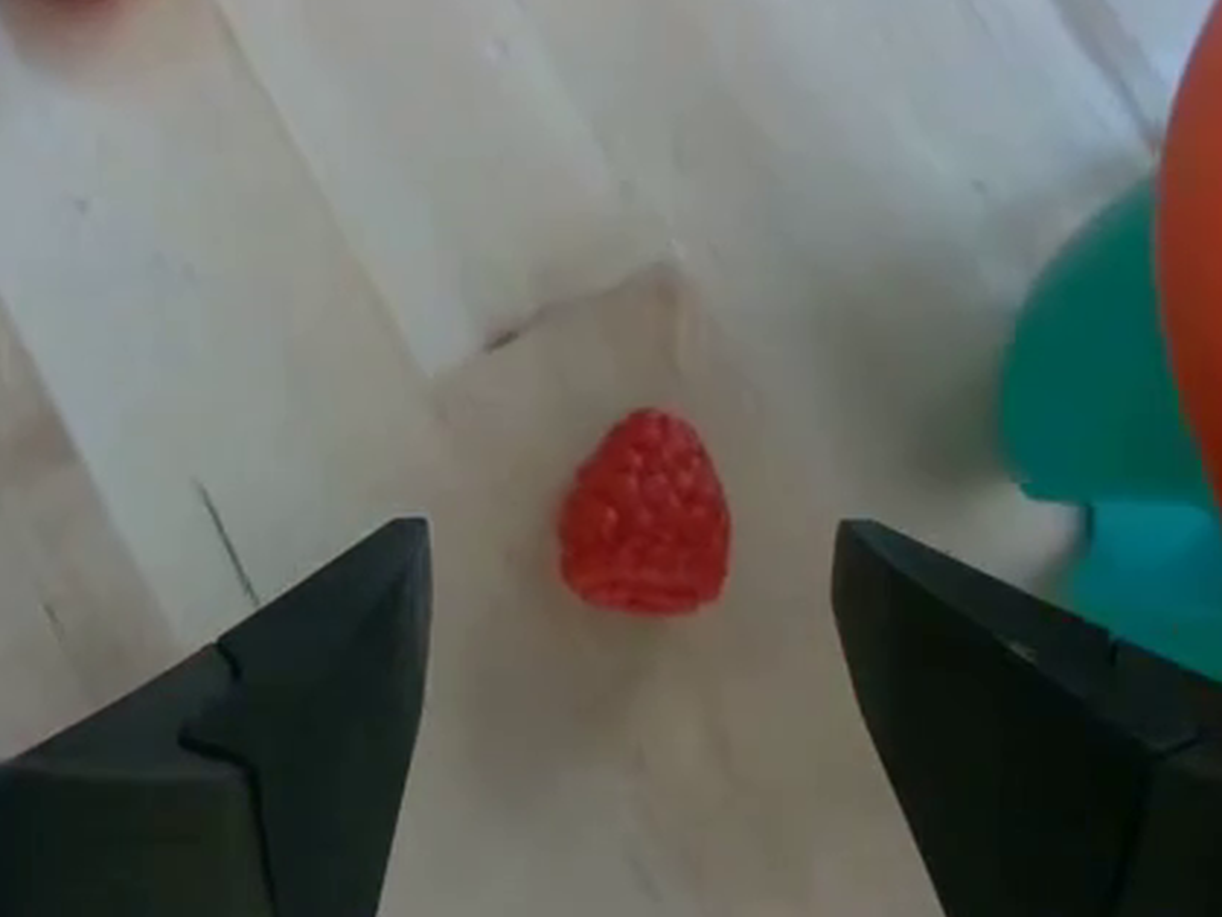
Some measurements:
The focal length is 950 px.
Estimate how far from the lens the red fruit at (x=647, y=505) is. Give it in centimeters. ~12.2 cm
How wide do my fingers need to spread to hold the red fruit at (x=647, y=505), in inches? ~0.9 in
